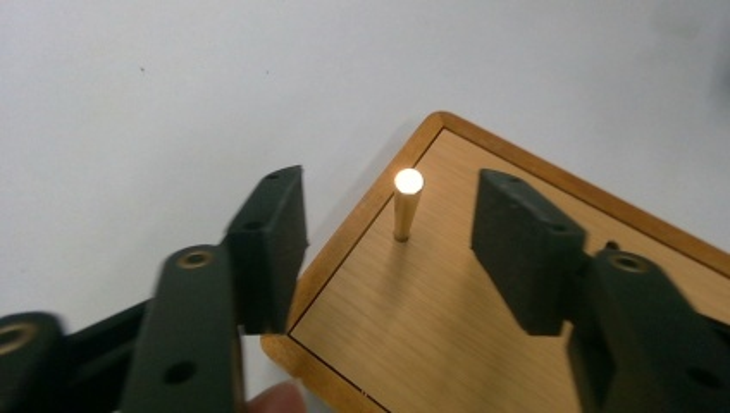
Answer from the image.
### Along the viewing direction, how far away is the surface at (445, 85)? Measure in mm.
200 mm

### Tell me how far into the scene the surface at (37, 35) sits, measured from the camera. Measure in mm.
213 mm

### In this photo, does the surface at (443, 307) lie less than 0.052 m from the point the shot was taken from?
No

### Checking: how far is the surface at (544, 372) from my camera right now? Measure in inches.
4.5 in

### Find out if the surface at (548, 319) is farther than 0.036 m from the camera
Yes

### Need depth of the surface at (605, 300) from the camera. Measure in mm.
64 mm

